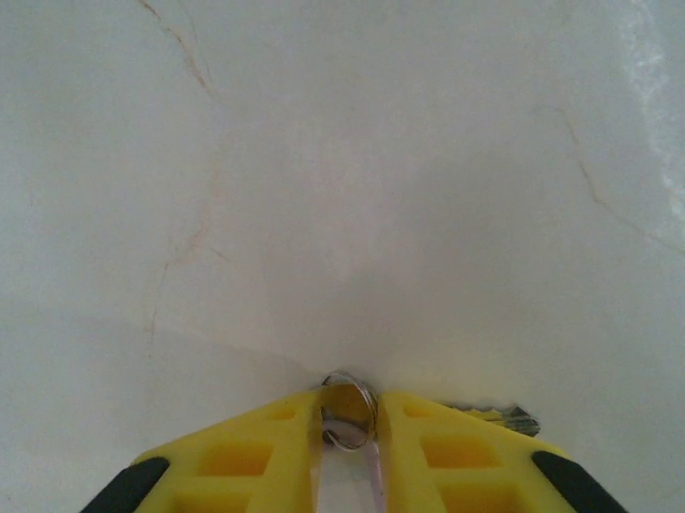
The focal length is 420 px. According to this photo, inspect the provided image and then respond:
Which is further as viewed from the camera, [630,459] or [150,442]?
[150,442]

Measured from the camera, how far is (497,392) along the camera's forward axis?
0.09 metres

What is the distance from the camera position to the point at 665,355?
0.08 metres

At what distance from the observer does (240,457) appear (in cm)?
7.3

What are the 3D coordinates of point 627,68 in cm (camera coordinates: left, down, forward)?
(-5.4, -3.5, 7.9)

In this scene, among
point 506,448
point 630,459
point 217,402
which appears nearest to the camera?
point 506,448

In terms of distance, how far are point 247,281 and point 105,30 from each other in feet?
0.24

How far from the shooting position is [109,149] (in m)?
0.11

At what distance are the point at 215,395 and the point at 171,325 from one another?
2.1 cm

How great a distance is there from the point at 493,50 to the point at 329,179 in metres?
0.04

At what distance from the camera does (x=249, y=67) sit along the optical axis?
9.6 centimetres

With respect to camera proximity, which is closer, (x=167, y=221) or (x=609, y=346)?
(x=609, y=346)

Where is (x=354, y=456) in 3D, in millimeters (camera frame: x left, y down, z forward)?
(-3, 48, 100)

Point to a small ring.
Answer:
(348, 408)

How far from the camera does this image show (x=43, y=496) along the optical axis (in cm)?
12.5

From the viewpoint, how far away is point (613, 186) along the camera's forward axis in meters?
0.08

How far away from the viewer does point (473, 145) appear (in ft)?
0.28
